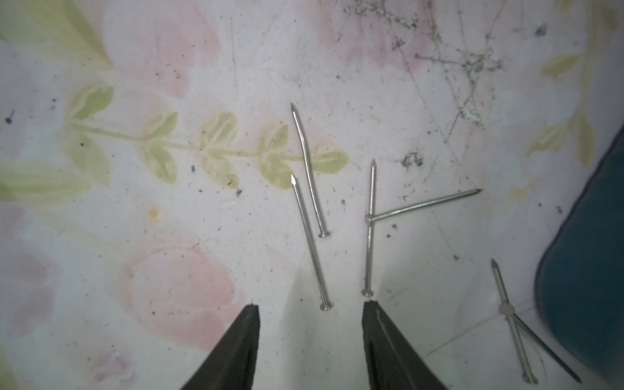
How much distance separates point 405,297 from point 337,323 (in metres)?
0.04

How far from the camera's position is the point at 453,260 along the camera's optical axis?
13.5 cm

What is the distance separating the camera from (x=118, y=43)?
0.402ft

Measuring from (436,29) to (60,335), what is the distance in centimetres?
27.5

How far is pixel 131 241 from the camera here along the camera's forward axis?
12.5 centimetres

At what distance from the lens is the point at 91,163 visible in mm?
123

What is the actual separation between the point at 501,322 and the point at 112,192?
0.24 metres

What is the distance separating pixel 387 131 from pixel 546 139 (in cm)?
10.1

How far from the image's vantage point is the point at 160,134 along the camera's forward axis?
0.12m

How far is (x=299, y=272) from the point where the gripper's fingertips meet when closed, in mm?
36

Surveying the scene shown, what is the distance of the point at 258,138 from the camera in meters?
0.13

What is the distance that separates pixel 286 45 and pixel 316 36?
1.8 centimetres

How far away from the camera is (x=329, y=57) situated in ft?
0.42

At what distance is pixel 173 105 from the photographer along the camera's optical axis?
125 mm

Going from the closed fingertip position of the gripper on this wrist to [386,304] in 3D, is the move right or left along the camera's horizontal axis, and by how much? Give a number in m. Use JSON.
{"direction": "right", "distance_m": 0.047}

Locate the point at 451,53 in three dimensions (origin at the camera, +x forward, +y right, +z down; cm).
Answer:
(13.2, 8.6, -7.7)

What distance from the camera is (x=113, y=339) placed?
125mm

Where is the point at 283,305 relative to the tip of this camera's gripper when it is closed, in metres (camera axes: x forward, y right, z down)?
(0.035, -0.016, 0.013)

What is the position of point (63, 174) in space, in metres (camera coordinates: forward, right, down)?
(0.122, -0.138, -0.008)

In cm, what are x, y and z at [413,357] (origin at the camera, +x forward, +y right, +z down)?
(6.5, 3.1, 4.7)

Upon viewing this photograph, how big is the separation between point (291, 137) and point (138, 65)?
94 mm

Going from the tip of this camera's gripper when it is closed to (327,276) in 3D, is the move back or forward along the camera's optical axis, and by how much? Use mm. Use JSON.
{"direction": "forward", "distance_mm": 36}
